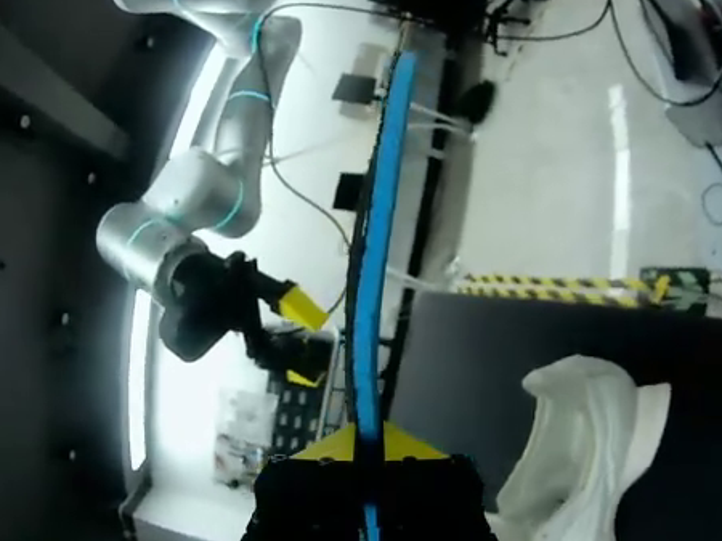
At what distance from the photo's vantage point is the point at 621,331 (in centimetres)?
24.2

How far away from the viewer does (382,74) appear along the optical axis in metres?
3.130

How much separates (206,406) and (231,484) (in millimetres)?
935

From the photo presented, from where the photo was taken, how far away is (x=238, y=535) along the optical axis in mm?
2476

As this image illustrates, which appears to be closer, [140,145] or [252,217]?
[252,217]

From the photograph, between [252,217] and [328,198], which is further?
[328,198]

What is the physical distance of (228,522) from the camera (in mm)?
2625

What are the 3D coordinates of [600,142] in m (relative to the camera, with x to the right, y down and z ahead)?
(1.041, -0.590, 1.140)

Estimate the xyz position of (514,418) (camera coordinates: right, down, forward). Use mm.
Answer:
(193, 183, 366)

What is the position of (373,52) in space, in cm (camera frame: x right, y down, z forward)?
(11.2, -240.7, 317.2)

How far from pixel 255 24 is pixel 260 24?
1.1 cm

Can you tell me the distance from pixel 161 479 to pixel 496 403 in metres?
4.096

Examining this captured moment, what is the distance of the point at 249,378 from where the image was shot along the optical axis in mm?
2953

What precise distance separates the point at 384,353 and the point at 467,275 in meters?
1.316

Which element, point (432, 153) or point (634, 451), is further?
point (432, 153)

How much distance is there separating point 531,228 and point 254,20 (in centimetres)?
157.5

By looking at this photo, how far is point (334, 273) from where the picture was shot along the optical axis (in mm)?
3098

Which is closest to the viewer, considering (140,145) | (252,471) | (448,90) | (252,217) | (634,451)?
(634,451)

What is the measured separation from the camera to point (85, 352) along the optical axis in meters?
2.365

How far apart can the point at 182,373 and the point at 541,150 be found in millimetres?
3469

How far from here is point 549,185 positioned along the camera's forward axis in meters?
1.513

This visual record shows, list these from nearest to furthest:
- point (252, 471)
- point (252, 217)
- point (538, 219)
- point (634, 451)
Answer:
point (634, 451), point (252, 217), point (538, 219), point (252, 471)

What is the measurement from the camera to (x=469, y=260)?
2301mm
